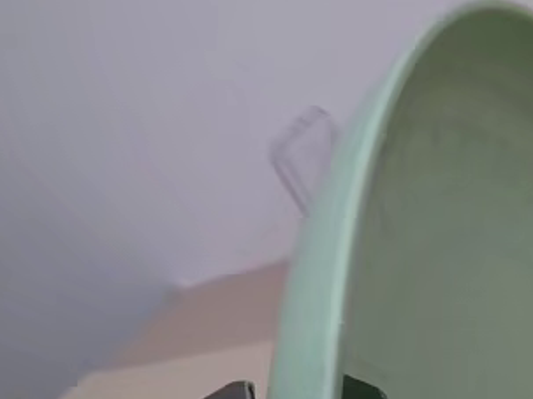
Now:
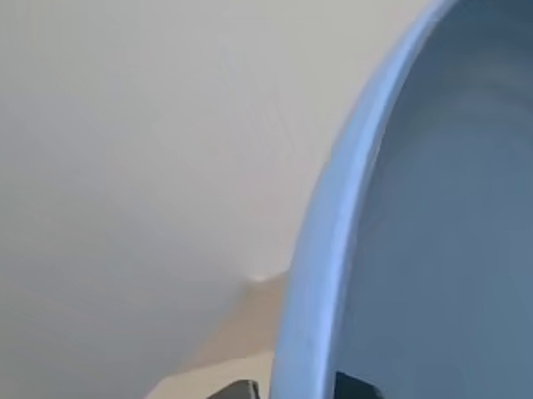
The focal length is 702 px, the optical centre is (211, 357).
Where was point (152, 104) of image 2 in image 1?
[94, 112]
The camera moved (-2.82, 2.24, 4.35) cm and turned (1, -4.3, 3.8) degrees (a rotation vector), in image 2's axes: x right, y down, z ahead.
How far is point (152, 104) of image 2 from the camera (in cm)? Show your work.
In image 1: (94, 112)
Lens distortion: small
Corrected for the turn = (94, 112) rotated by (-1, 4.3, -3.8) degrees = (133, 135)
Disparity in y = 135 − 104 = 31 px
Pixels from centre = 135 − 357 = -222 px
Depth = (focal length × move down − pixels from centre × move ahead) ÷ disparity = (702 × 2.24 − (-222) × 4.35) ÷ 31 = (1572.48 − (-965.7)) ÷ 31 = 2538.18 ÷ 31 = 81.9 cm
